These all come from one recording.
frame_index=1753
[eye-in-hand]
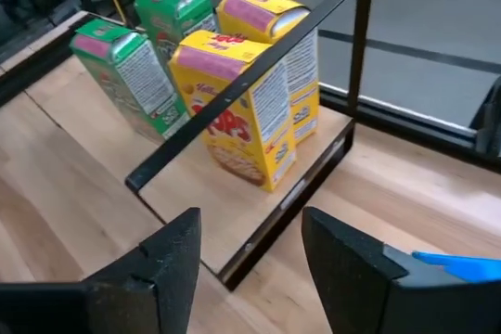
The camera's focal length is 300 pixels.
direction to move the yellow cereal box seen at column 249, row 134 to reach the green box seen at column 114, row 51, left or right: left
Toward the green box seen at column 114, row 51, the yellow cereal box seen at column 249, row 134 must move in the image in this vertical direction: up.
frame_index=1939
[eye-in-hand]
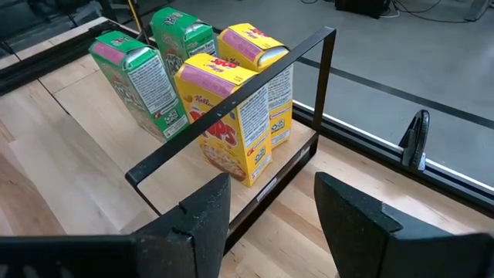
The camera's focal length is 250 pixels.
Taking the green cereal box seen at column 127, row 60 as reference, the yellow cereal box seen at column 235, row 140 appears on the right side in the photo.
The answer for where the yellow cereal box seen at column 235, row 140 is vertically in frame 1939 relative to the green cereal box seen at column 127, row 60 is down.
